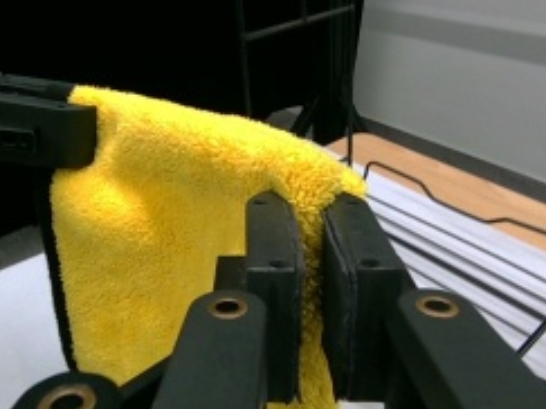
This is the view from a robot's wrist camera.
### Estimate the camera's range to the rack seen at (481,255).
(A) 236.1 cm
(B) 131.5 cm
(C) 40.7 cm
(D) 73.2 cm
C

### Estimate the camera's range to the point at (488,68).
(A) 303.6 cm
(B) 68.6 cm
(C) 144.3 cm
C

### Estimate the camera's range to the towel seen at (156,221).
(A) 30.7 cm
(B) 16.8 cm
B

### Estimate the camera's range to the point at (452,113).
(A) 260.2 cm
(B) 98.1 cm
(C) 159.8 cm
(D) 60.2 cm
C

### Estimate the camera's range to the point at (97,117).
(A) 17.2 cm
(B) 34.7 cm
A

